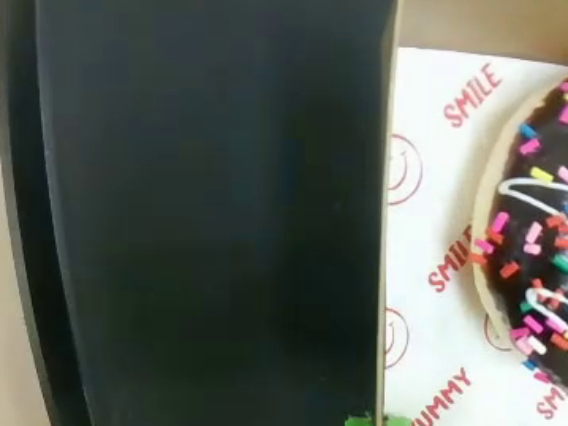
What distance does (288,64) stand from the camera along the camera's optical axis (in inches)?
8.77

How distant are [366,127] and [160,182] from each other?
0.277 feet

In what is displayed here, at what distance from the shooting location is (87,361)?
22.0cm

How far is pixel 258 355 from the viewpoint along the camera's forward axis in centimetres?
22.9

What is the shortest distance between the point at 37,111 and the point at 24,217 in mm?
42

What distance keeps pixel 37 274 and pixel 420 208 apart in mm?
148

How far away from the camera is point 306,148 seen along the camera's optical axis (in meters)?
0.226

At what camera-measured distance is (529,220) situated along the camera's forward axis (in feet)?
0.371

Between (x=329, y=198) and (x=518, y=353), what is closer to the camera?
(x=518, y=353)

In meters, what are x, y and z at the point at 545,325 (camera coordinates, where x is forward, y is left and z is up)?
(0.115, -0.057, -0.024)

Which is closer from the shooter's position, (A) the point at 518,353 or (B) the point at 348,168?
(A) the point at 518,353

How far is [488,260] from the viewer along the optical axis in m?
0.121

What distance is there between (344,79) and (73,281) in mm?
134

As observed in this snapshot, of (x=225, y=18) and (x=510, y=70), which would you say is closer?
(x=510, y=70)

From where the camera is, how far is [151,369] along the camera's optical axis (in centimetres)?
22.3

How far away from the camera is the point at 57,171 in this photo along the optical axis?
214 millimetres

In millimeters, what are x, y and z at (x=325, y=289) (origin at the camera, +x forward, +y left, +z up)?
(231, -17, -31)

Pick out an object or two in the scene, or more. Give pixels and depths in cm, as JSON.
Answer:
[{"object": "tray", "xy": [166, 205], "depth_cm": 22.0}]
